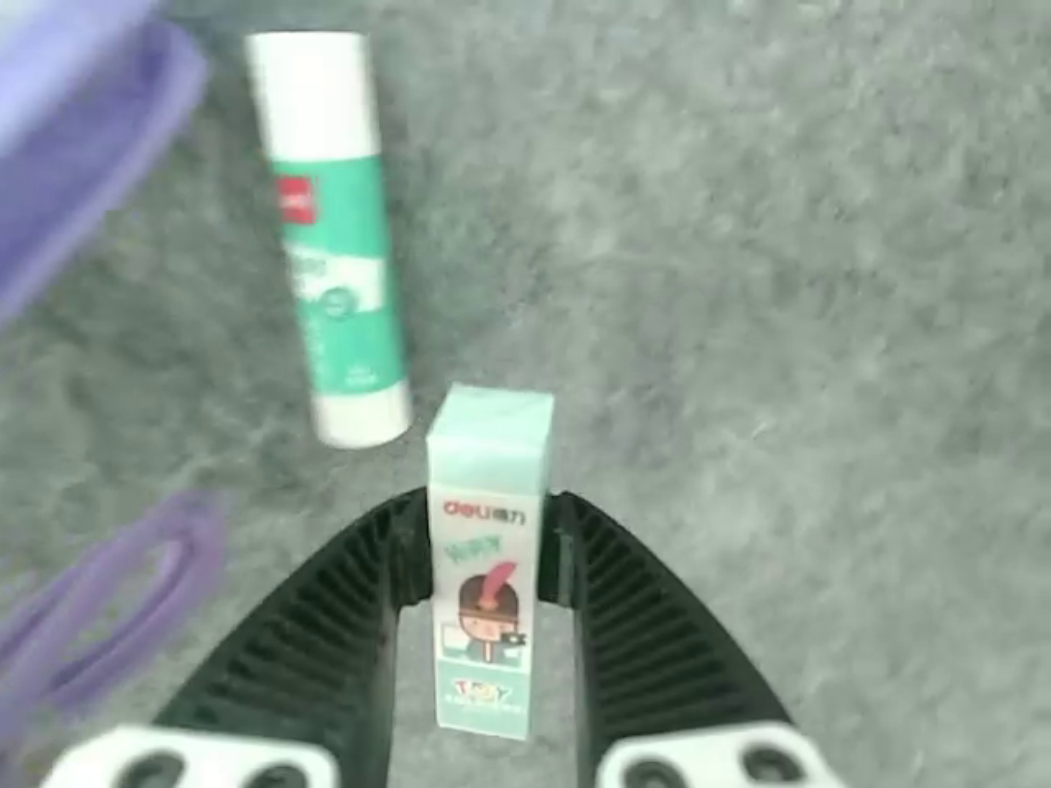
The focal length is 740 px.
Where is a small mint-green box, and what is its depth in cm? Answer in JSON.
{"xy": [486, 616], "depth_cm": 13.1}
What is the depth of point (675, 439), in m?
0.180
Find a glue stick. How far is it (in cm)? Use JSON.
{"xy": [334, 296], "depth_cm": 14.8}
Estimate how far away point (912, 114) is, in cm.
14.8
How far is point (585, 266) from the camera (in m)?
0.163
